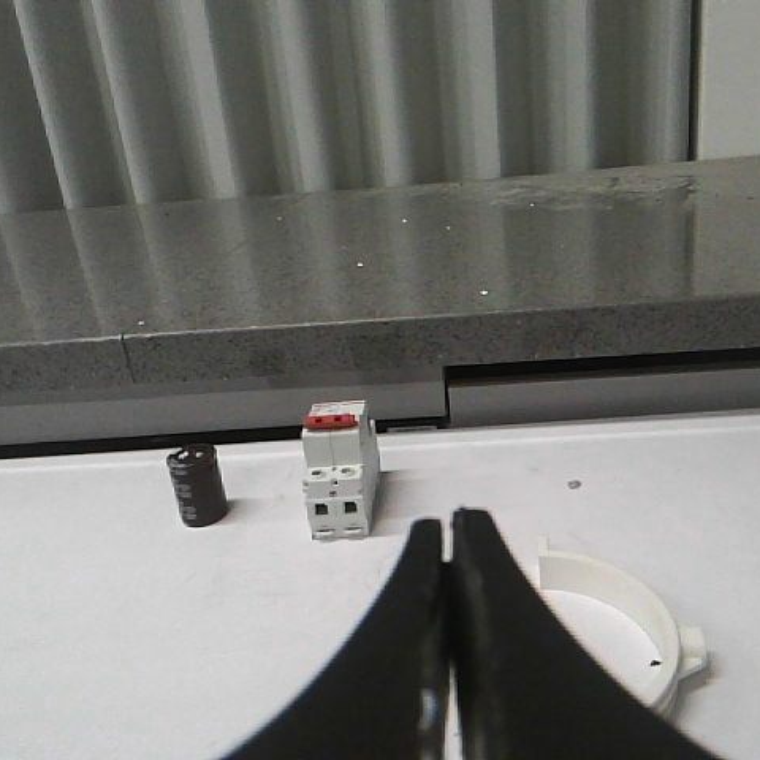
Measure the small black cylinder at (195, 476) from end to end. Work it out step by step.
Actual size ≈ 5.3 cm
Edges: (188, 445), (206, 524)
Size in the image = √((206 - 188)² + (524 - 445)²) = 81 px
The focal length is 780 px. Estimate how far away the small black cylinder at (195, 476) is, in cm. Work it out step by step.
Distance = focal length · actual size / size in the image = 780 · 5.3 / 81 = 51.0 cm
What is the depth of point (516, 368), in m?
0.606
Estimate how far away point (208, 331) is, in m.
0.566
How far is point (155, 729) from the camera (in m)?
0.355
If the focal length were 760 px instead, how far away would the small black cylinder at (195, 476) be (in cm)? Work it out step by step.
Distance = focal length · actual size / size in the image = 760 · 5.3 / 81 = 49.7 cm
